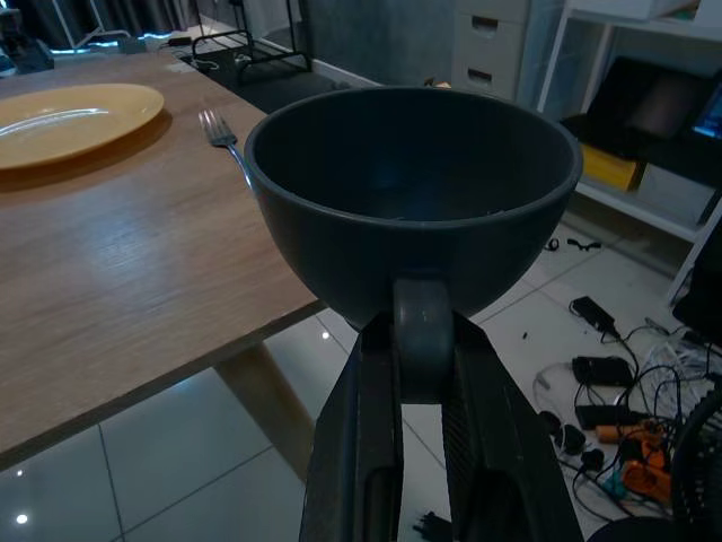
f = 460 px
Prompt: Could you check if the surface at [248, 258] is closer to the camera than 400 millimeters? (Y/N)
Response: Y

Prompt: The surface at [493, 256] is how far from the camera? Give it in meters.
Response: 0.099 meters

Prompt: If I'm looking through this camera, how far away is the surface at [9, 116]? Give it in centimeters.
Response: 44.2 centimeters

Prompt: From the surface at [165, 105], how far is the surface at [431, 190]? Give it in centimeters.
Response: 39.7 centimeters

